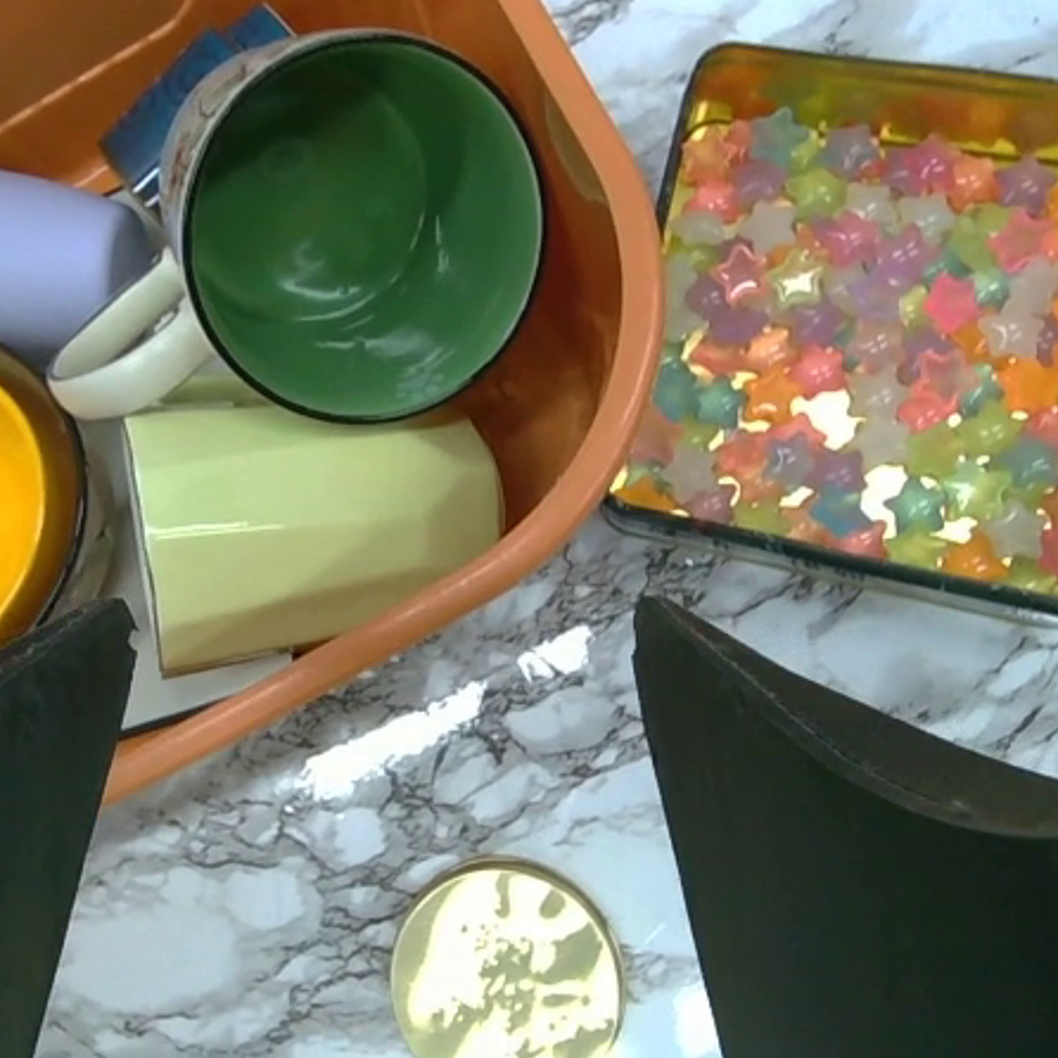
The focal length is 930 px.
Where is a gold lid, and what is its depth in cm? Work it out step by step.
Location: (506, 966)
Edge pixels: (392, 958), (620, 958)
Size in pixels = 620 - 392 = 228 px
Real size ≈ 8.2 cm
Distance = focal length × real size / size in pixels = 930 × 8.2 / 228 = 33.4 cm
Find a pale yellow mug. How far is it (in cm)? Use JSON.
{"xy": [314, 527], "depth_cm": 26.3}
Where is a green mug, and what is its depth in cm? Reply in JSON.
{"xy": [361, 217], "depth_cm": 34.4}
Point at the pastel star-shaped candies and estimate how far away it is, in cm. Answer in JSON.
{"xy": [904, 314], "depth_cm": 33.4}
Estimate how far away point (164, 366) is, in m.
0.26
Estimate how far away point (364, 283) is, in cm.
35.1
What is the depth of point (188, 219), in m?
0.23
